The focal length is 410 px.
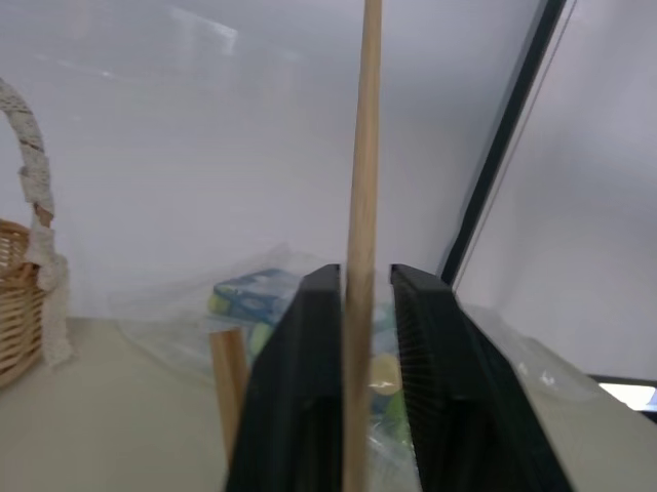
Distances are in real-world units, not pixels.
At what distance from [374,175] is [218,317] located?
1.261 feet

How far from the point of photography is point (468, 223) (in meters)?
0.93

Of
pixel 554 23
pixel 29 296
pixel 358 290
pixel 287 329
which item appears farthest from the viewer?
pixel 554 23

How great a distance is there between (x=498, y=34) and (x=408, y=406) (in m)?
0.92

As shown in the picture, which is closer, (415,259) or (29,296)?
(29,296)

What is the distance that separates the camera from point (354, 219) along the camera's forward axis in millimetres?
103

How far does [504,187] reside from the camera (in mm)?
933

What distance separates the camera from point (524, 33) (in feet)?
2.67

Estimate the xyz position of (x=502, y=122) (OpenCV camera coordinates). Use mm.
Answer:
(368, -269, 859)

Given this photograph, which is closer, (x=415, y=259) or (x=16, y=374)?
(x=16, y=374)

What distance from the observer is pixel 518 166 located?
0.92 m

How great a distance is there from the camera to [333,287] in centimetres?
8.1

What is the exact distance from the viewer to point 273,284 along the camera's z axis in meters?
0.46

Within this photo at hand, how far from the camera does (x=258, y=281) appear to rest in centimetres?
46.5

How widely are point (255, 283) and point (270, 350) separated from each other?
0.40 m

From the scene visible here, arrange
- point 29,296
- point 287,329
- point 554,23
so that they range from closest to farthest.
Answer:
point 287,329 → point 29,296 → point 554,23

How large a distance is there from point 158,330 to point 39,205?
17.2 centimetres

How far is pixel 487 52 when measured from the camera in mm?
805

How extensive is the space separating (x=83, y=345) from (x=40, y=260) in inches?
4.17

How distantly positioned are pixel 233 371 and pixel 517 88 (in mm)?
912

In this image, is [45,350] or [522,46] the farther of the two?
[522,46]

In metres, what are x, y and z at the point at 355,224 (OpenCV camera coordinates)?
(0.007, -0.006, 0.102)

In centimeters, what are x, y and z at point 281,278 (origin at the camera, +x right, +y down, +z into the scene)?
(-5.6, 3.5, 48.5)
